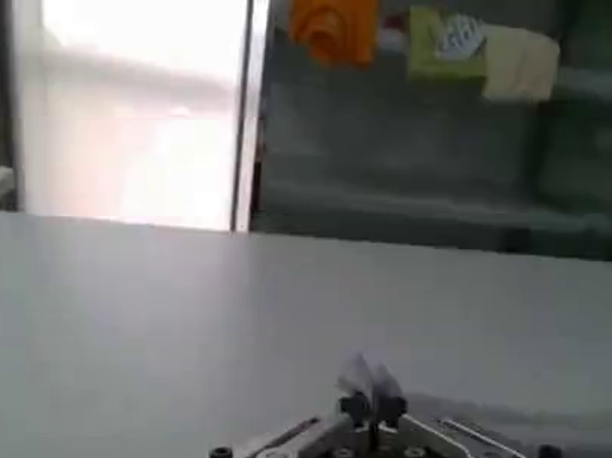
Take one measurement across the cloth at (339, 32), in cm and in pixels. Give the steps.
Actual size ≈ 18.3 cm
Edge pixels: (289, 32), (376, 32)
Apparent size = 376 − 289 = 87 px
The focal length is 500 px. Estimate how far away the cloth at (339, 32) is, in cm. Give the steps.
Depth = focal length × actual size / apparent size = 500 × 18.3 / 87 = 105.2 cm
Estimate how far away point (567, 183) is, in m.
1.454
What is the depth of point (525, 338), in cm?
44.3
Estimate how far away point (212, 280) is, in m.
0.451
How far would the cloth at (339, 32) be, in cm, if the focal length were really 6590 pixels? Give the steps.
Depth = focal length × actual size / apparent size = 6590 × 18.3 / 87 = 1386.2 cm
